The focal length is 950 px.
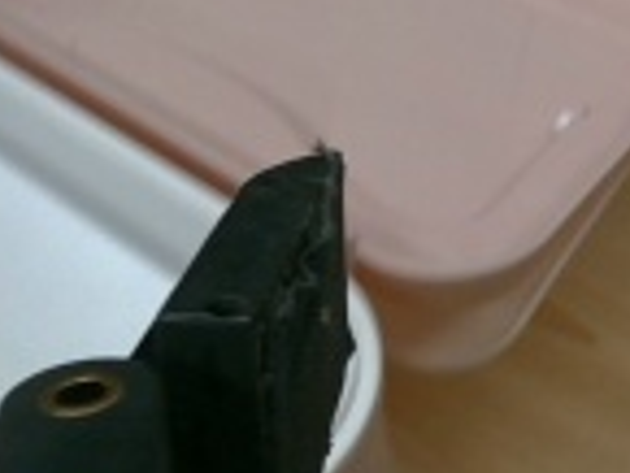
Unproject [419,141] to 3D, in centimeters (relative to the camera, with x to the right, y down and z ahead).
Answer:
(2.7, -2.4, 24.0)

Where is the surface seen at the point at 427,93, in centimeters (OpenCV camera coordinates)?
(3.1, -3.9, 25.2)

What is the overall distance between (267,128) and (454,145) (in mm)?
47

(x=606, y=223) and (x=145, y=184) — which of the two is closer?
(x=145, y=184)

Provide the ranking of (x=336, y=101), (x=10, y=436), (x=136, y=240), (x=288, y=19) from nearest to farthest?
1. (x=10, y=436)
2. (x=136, y=240)
3. (x=336, y=101)
4. (x=288, y=19)

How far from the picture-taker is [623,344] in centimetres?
29.5

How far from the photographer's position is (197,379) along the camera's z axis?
0.073 metres

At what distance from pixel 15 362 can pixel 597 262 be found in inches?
7.53

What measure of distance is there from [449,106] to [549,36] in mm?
40

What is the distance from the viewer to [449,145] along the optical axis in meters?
0.238

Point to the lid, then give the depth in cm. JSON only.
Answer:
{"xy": [323, 15], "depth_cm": 27.8}

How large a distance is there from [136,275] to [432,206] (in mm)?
68

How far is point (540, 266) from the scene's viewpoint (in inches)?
7.79

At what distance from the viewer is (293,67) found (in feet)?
0.872

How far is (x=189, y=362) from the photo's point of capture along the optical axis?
0.073 meters

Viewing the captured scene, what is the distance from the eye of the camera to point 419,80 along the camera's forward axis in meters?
0.256

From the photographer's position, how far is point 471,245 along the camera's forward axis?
0.198 m

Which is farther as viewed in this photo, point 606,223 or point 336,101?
point 606,223
